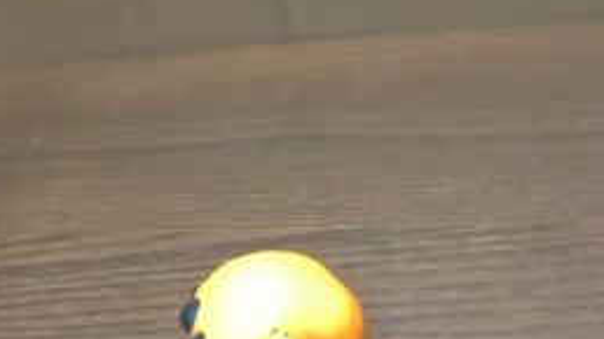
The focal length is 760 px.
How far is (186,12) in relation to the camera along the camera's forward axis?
0.627m

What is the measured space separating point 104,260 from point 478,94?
26.8 centimetres

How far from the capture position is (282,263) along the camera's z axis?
31.1cm

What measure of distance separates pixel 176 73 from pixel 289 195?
0.682ft

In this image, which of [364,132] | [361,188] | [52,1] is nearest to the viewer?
[361,188]

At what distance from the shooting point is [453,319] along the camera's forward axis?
0.356m

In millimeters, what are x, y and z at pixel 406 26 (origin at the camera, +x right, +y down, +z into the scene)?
(84, -117, 616)

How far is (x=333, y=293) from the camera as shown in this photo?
30.8 centimetres

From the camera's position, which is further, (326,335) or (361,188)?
(361,188)

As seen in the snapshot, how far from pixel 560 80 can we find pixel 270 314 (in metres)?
0.320

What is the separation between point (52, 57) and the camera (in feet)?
2.175

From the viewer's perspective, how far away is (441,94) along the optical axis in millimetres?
527

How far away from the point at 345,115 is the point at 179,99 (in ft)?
0.438

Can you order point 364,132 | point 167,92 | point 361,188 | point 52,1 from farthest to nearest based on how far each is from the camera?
point 52,1
point 167,92
point 364,132
point 361,188

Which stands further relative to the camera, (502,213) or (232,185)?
(232,185)

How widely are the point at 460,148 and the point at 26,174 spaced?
28.4 centimetres

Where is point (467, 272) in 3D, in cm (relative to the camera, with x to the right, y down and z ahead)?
(7.8, 4.8, 38.1)

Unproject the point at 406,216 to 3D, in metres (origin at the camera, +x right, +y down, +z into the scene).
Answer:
(0.055, 0.024, 0.421)

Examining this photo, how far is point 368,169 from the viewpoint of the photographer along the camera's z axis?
0.464 m

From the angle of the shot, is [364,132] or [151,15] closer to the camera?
[364,132]

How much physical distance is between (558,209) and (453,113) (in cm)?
11.4

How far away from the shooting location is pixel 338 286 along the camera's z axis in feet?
1.026

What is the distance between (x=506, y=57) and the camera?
561 mm
